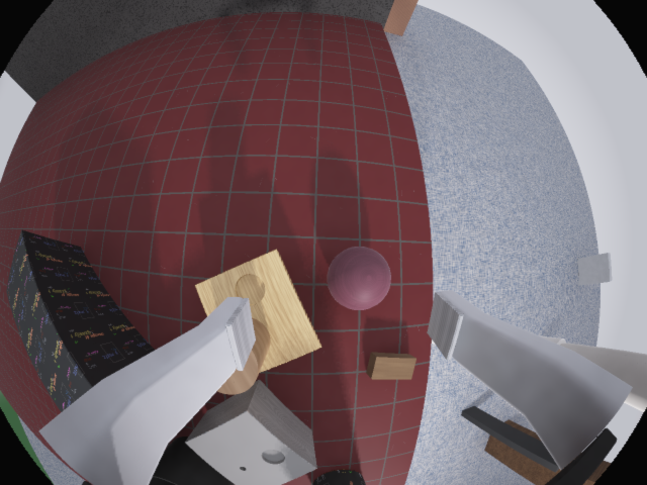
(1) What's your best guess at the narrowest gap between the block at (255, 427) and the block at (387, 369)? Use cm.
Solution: 9.0
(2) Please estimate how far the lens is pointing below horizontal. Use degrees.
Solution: 78
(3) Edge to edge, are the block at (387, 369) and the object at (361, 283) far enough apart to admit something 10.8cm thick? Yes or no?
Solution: No.
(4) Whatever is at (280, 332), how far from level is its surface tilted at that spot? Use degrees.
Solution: 0
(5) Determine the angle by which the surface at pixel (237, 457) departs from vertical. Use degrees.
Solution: 90
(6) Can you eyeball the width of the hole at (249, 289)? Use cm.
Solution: 2.6
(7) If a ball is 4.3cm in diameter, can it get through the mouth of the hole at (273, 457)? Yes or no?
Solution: No.
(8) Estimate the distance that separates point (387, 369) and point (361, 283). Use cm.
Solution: 10.4
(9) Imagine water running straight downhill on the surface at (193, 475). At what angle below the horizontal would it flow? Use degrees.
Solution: 88
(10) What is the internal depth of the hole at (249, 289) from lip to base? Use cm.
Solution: 0.5
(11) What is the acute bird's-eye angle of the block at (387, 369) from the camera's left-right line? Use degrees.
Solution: 11
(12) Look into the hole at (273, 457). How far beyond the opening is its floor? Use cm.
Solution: 0.4
